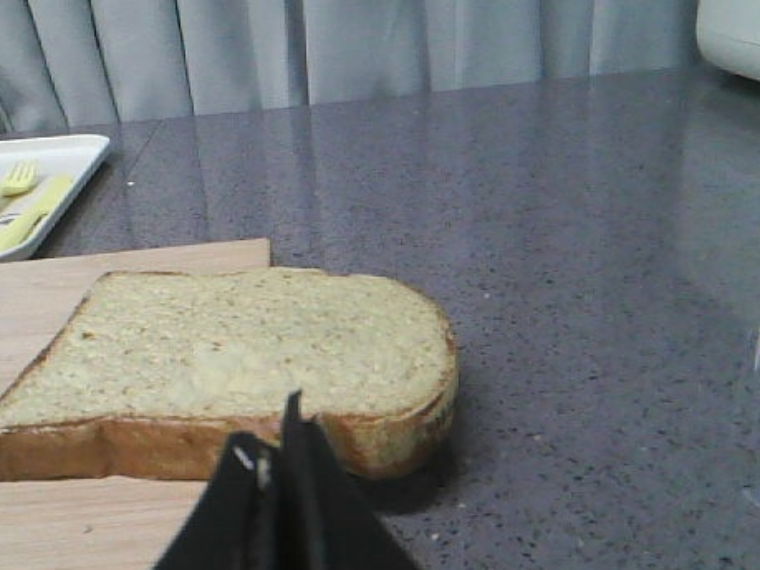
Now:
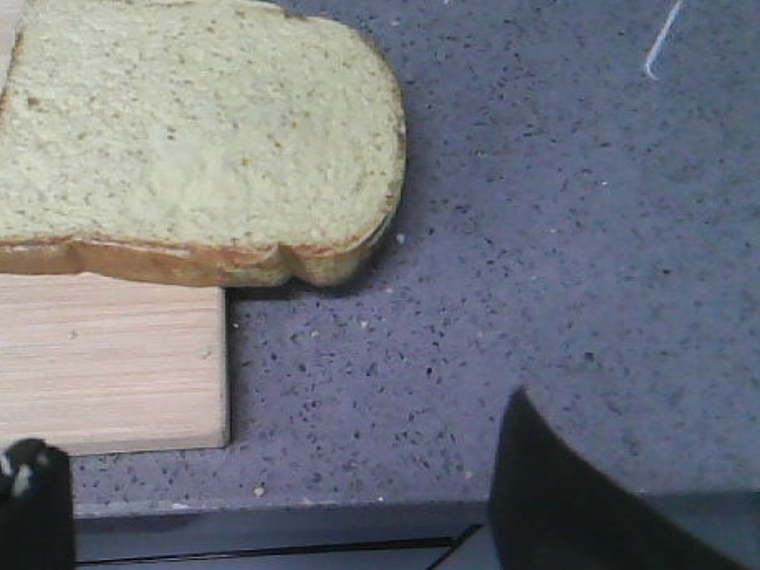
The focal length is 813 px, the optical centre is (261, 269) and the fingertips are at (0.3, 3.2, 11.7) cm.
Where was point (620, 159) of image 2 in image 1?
[700, 391]
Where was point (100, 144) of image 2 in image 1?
[144, 356]
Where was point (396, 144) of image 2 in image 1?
[445, 346]
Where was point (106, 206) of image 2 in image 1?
[143, 395]
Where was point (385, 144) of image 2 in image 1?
[433, 347]
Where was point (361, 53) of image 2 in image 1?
[403, 292]
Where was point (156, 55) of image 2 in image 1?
[207, 302]
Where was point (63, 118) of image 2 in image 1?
[113, 342]
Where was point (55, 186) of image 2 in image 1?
[94, 384]
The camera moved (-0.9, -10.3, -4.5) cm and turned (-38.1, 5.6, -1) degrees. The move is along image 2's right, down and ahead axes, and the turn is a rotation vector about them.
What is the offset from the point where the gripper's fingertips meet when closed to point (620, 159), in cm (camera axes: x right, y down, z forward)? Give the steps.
In image 1: (700, 391)
Lens distortion: small
With the camera's turn undone = (700, 391) rotated by (38.1, -5.6, 1) degrees = (652, -176)
Disparity in y = -176 - 159 = -335 px
Pixels from centre = -176 - 269 = -445 px
Depth = (focal length * move down - pixels from centre * move ahead) / disparity = (813 * (-10.3) - (-445) * (-4.5)) / (-335) = (-8373.9 - 2002.5) / (-335) = -10376.4 / (-335) = 31.0 cm
Right of the camera ~ 13.5 cm
Down from the camera ~ -4.1 cm
From the fingertips = (right, down, depth) - fingertips = (13.5, -4.1, 31.0) - (0.3, 3.2, 11.7) = (13.2, -7.3, 19.3) cm
Between the fingers? no
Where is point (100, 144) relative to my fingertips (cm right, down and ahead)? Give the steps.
In image 1: (144, 356)
Lens distortion: small
With the camera's turn undone = (144, 356) rotated by (38.1, -5.6, 1) degrees = (34, -248)
Disparity in y = -248 - 144 = -392 px
Pixels from centre = -248 - 269 = -517 px
Depth = (focal length * move down - pixels from centre * move ahead) / disparity = (813 * (-10.3) - (-517) * (-4.5)) / (-392) = (-8373.9 - 2326.5) / (-392) = -10700.4 / (-392) = 27.3 cm
Right of the camera = (x - centre x) * depth / focal length = (100 - 261) * 27.3 / 813 = -5.4 cm
Down from the camera = (y - centre y) * depth / focal length = (144 - 269) * 27.3 / 813 = -4.2 cm
From the fingertips = (right, down, depth) - fingertips = (-5.4, -4.2, 27.3) - (0.3, 3.2, 11.7) = (-5.7, -7.4, 15.6) cm
Between the fingers? no
